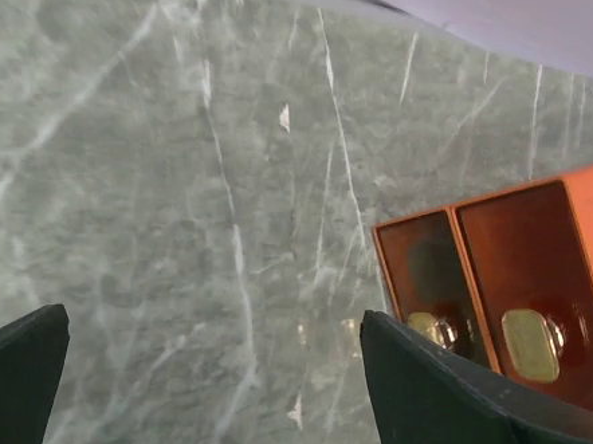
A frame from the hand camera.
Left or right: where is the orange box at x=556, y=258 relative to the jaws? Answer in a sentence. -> To center on the orange box at x=556, y=258, the arm must translate right.
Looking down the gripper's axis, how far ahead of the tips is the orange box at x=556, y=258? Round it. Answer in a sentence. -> Depth-wise, along the approach, the orange box at x=556, y=258 lies in front of the fingers by 9 centimetres.
